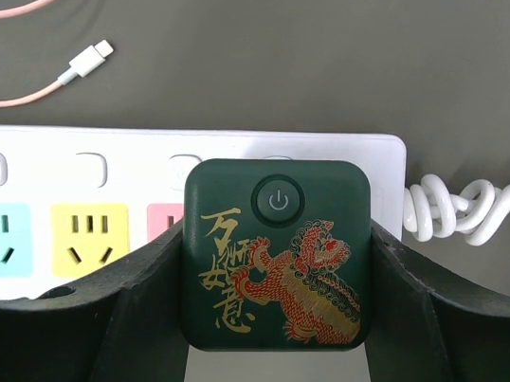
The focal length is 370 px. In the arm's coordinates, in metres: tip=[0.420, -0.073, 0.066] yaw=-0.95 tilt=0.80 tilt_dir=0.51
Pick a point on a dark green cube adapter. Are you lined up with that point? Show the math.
Dark green cube adapter: at (276, 265)
Going straight down, the gripper lands at: (278, 224)
Gap right in the image ≈ -0.005 m
Gap up in the image ≈ -0.002 m
Image right, in the arm's axes = (cos(yaw), sin(yaw)) = (cos(-0.95), sin(-0.95)) = (0.582, -0.813)
Image up, in the arm's axes = (-sin(yaw), cos(yaw)) = (0.813, 0.582)
Move = gap right × image right + gap up × image up = -0.005 × (0.582, -0.813) + (-0.002) × (0.813, 0.582) = (-0.005, 0.003) m
Goal = tip + move = (0.420, -0.073) + (-0.005, 0.003) = (0.415, -0.070) m
Length of the move = √((-0.005)² + 0.003²) = 0.006 m
Lined up (within 0.02 m)? 0.006 < 0.02, so yes
